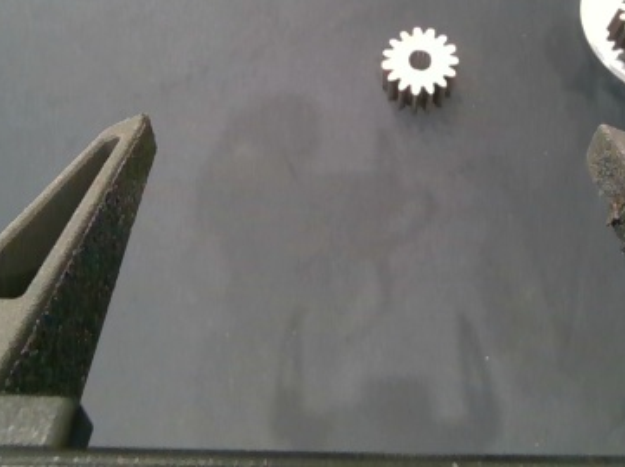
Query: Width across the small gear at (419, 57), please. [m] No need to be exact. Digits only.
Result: 0.05
